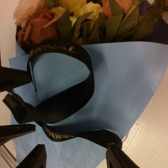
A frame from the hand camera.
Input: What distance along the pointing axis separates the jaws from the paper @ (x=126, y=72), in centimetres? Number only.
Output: 4.7
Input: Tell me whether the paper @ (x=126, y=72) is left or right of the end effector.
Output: right
